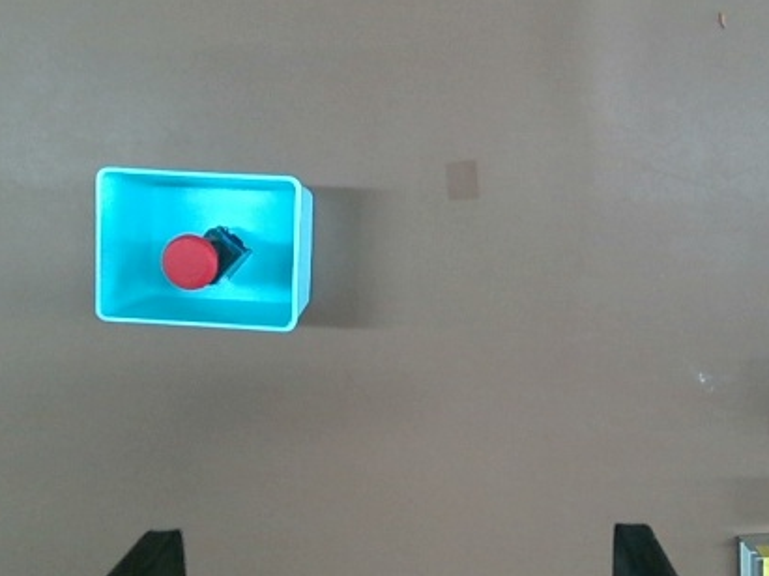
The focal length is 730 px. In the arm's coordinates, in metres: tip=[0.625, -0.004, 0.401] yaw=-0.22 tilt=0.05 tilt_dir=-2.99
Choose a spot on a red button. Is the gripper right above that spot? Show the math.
Red button: at (191, 260)
Where the gripper would land: (460, 293)
Gap right in the image ≈ -0.181 m
Gap up in the image ≈ 0.038 m
Image right, in the arm's axes = (cos(yaw), sin(yaw)) = (cos(-0.22), sin(-0.22)) = (0.976, -0.218)
Image up, in the arm's axes = (-sin(yaw), cos(yaw)) = (0.218, 0.976)
Move = gap right × image right + gap up × image up = -0.181 × (0.976, -0.218) + 0.038 × (0.218, 0.976) = (-0.168, 0.077) m
Goal = tip + move = (0.625, -0.004) + (-0.168, 0.077) = (0.457, 0.073) m
Length of the move = √((-0.168)² + 0.077²) = 0.185 m
Lined up (within 0.02 m)? 0.185 ≥ 0.02, so no
